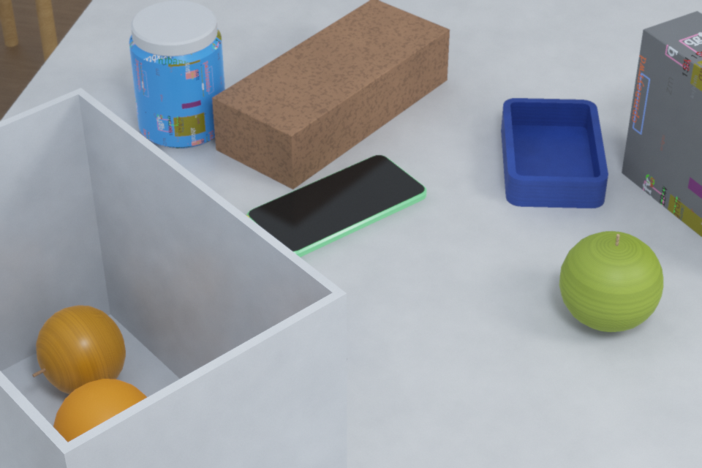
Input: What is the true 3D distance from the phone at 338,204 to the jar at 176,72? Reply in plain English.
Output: It's about 0.19 meters.
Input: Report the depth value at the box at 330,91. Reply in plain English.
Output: The depth is 1.32 meters.
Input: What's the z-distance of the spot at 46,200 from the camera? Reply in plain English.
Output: It's 1.06 meters away.
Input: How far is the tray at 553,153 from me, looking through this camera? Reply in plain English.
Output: Close to 1.34 meters.
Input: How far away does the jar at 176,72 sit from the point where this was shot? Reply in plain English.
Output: That's 1.30 meters.
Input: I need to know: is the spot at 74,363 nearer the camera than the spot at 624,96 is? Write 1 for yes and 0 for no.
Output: 1
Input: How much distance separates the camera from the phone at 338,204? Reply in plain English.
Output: Looks like 1.27 meters.
